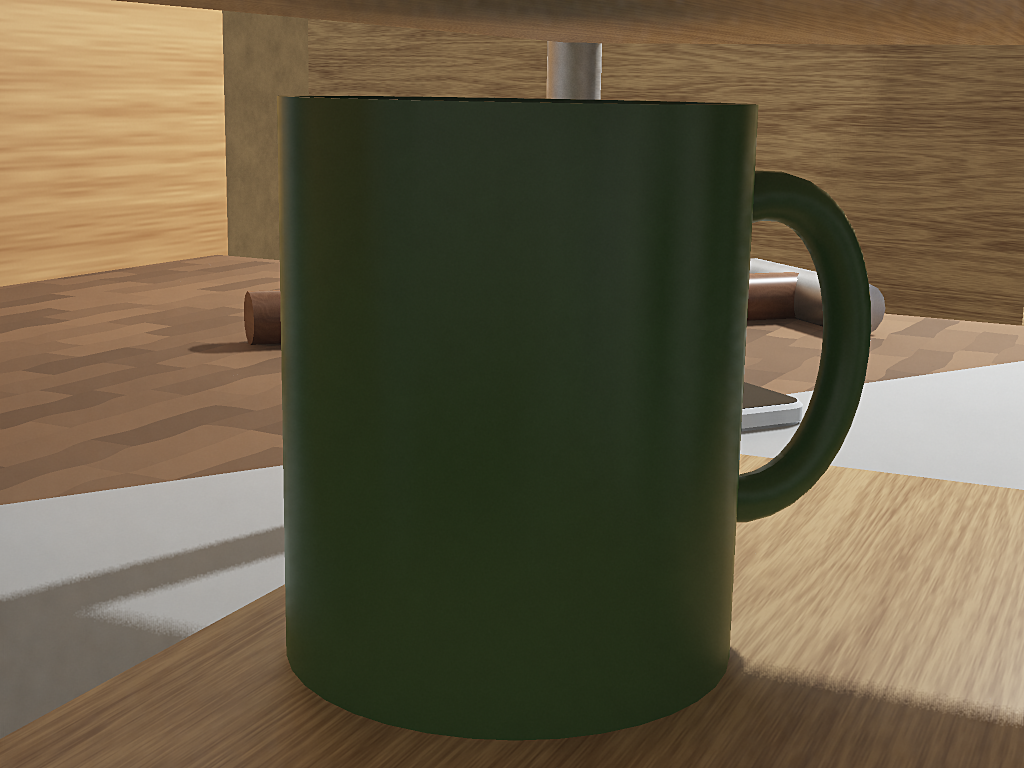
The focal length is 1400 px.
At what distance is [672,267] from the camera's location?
0.227m

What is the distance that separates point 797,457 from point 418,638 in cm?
9.7

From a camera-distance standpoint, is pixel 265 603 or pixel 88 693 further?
pixel 265 603

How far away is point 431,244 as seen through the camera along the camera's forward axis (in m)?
0.220

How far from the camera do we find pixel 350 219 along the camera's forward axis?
0.226 meters

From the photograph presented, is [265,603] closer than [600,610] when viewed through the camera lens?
No

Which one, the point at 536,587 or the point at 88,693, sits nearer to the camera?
the point at 536,587

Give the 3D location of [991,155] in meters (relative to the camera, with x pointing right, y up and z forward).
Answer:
(1.282, 0.611, 3.748)

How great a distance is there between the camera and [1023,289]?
3.746 m

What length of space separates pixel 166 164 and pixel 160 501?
584 millimetres

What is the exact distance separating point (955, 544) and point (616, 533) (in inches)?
5.65

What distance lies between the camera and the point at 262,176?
141.49 inches

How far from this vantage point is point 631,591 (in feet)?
0.771

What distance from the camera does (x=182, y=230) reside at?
0.961 meters

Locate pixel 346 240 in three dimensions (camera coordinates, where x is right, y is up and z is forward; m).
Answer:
(-0.027, 0.023, 0.227)

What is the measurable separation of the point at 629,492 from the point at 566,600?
21 millimetres

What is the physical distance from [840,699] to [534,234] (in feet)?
0.341

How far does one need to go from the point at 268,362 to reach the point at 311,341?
1.261 ft

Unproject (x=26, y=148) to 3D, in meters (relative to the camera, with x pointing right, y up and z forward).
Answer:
(-0.288, 0.140, 0.832)

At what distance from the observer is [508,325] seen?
0.220 meters

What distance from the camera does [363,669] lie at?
24.1 centimetres

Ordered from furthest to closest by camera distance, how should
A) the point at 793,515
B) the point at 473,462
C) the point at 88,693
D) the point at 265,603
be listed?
the point at 793,515, the point at 265,603, the point at 88,693, the point at 473,462

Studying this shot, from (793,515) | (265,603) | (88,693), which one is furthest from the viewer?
(793,515)
